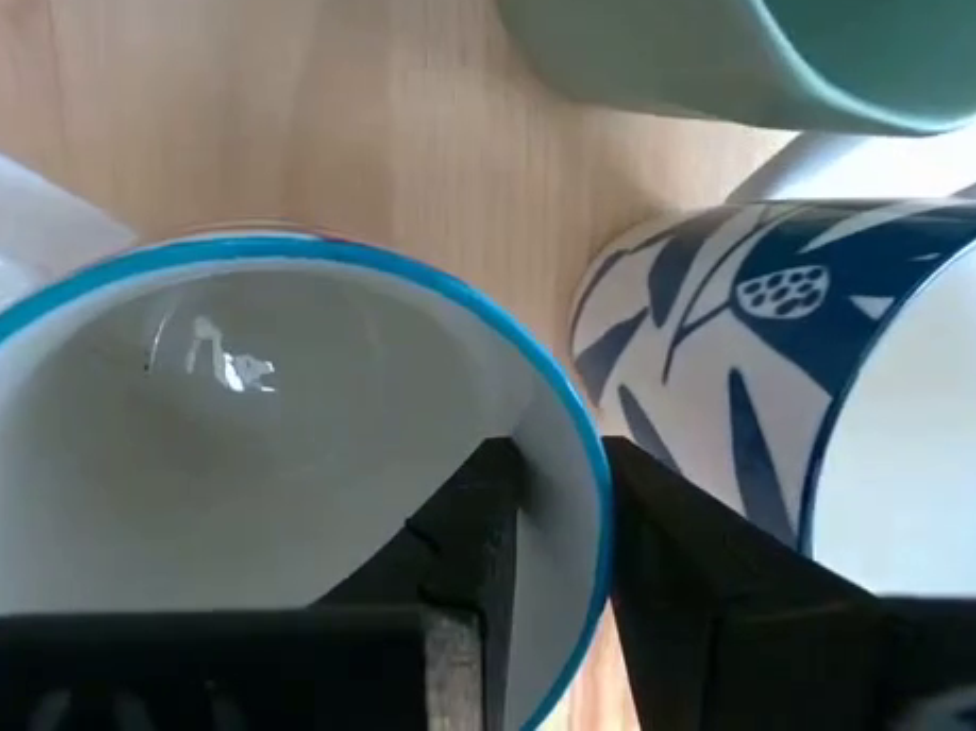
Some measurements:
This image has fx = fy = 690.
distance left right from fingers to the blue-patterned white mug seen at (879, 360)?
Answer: right 0.046 m
